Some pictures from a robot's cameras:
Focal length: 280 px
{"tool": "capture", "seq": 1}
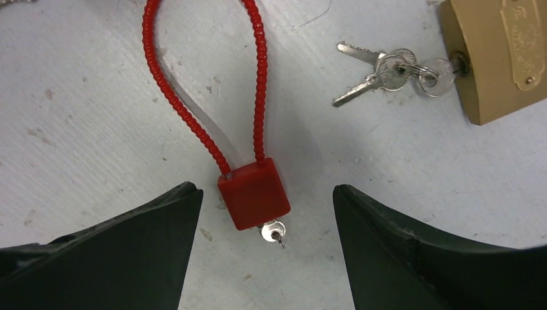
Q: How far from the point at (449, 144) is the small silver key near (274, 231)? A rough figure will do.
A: 12cm.
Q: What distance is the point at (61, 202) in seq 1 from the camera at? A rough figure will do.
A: 18cm.
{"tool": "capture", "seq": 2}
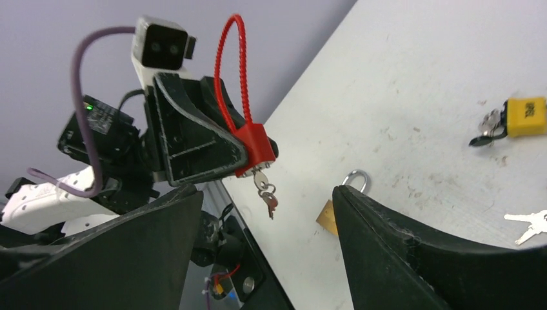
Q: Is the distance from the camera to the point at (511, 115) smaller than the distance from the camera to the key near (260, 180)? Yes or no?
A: No.
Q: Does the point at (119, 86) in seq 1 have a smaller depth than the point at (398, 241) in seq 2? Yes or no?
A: No.
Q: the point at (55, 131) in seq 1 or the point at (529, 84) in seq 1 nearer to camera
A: The point at (529, 84) in seq 1.
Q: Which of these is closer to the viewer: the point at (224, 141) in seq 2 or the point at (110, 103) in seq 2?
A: The point at (224, 141) in seq 2.
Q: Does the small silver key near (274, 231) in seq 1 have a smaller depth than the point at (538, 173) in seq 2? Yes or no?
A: Yes.
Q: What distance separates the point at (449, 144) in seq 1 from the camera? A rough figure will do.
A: 16cm.
